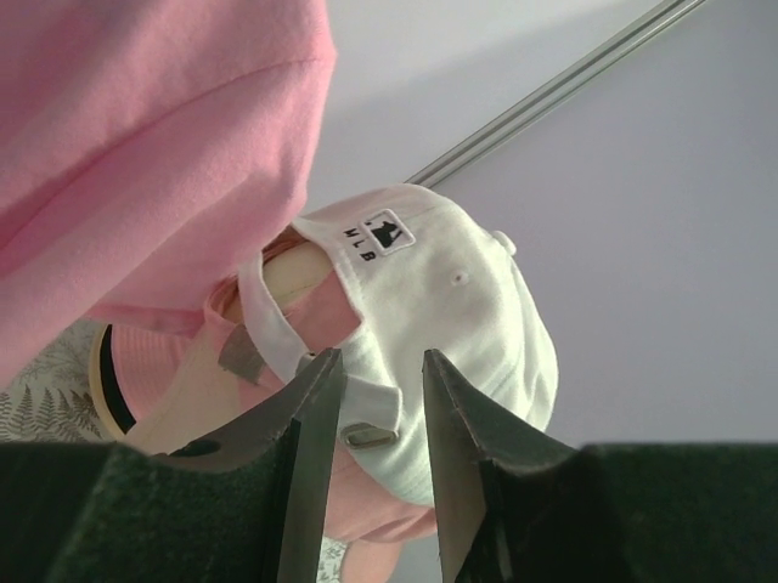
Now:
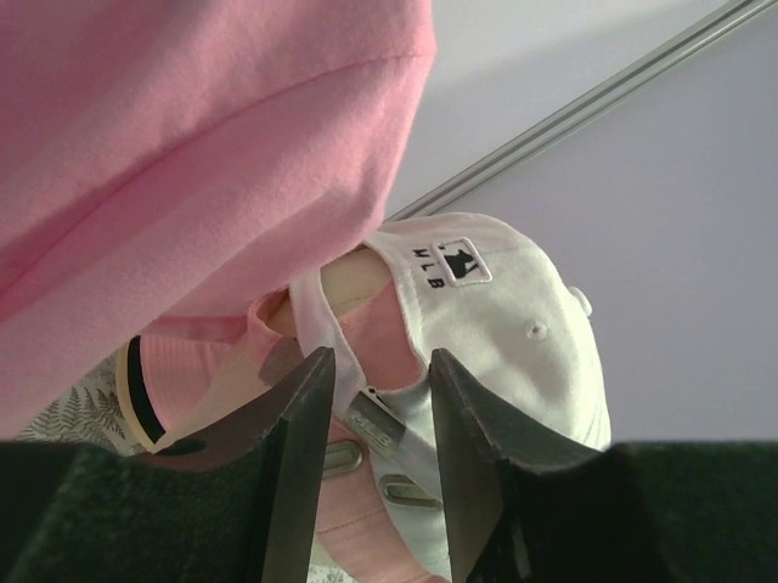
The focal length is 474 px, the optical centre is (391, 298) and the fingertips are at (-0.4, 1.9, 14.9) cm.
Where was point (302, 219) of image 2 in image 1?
[233, 200]
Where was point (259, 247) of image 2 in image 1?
[197, 225]
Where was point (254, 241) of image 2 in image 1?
[192, 219]
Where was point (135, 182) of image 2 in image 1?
[87, 173]
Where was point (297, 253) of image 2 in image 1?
[235, 232]
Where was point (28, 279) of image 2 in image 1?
out of view
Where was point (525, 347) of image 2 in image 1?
[453, 295]
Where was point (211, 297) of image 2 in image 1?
[166, 281]
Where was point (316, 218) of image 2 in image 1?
[246, 199]
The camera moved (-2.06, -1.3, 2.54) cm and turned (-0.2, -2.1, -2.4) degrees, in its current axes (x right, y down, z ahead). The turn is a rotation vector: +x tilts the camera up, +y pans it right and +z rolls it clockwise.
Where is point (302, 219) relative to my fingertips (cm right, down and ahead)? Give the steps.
Match in image 1: (233, 200)
Lens distortion: small
With the camera's turn undone = (233, 200) rotated by (0.2, 2.1, 2.4) degrees = (256, 193)
Parallax in x = 256 - 302 = -46 px
Pixels from centre = 256 - 391 = -135 px
Depth = (focal length * move right - pixels from centre * move ahead) / parallax = (474 * (-2.06) - (-135) * 2.54) / (-46) = (-976.44 - (-342.9)) / (-46) = -633.54 / (-46) = 13.8 cm
Right of the camera = (x - centre x) * depth / focal length = (302 - 391) * 13.8 / 474 = -2.6 cm
Down from the camera = (y - centre y) * depth / focal length = (219 - 298) * 13.8 / 474 = -2.3 cm
Offset = (right, down, depth) - fingertips = (-2.6, -2.3, 13.8) - (-0.4, 1.9, 14.9) = (-2.2, -4.2, -1.1) cm
Would the fingertips close on that exact spot? no
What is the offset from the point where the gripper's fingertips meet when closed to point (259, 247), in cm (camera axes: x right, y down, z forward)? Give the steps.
Match in image 1: (197, 225)
Lens distortion: small
With the camera's turn undone = (197, 225) rotated by (0.2, 2.1, 2.4) degrees = (220, 217)
Parallax in x = 220 - 259 = -39 px
Pixels from centre = 220 - 391 = -171 px
Depth = (focal length * move right - pixels from centre * move ahead) / parallax = (474 * (-2.06) - (-171) * 2.54) / (-39) = (-976.44 - (-434.34)) / (-39) = -542.1 / (-39) = 13.9 cm
Right of the camera = (x - centre x) * depth / focal length = (259 - 391) * 13.9 / 474 = -3.9 cm
Down from the camera = (y - centre y) * depth / focal length = (247 - 298) * 13.9 / 474 = -1.5 cm
Offset = (right, down, depth) - fingertips = (-3.9, -1.5, 13.9) - (-0.4, 1.9, 14.9) = (-3.5, -3.4, -1.0) cm
Would the fingertips close on that exact spot? no
